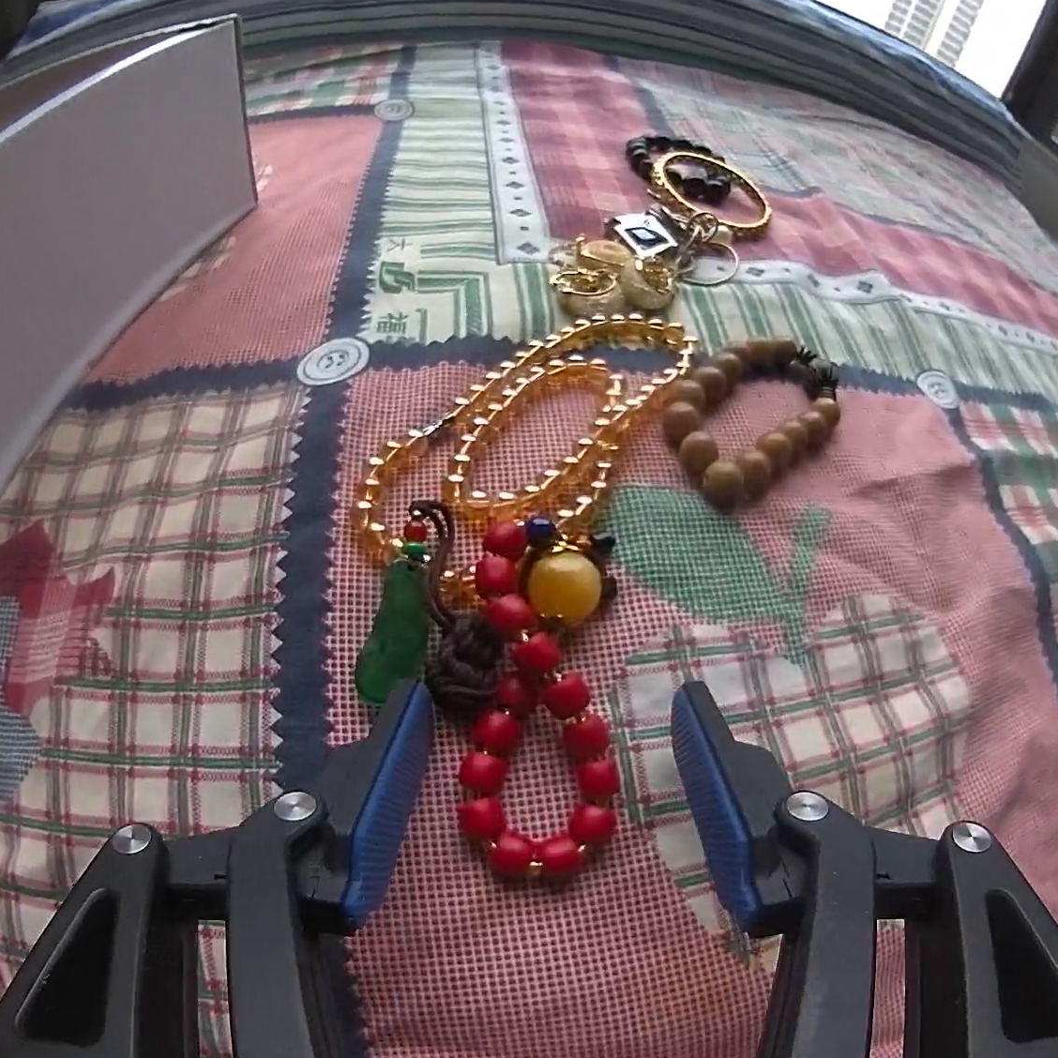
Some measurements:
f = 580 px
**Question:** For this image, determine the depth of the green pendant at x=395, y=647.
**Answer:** 12.4 centimeters

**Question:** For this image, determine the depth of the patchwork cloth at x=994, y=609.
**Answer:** 15.7 centimeters

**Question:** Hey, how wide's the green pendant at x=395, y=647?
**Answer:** 1.3 centimeters

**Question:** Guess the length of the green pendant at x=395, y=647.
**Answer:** 3.3 centimeters

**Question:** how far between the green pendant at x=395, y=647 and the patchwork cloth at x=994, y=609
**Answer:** 19.1 centimeters

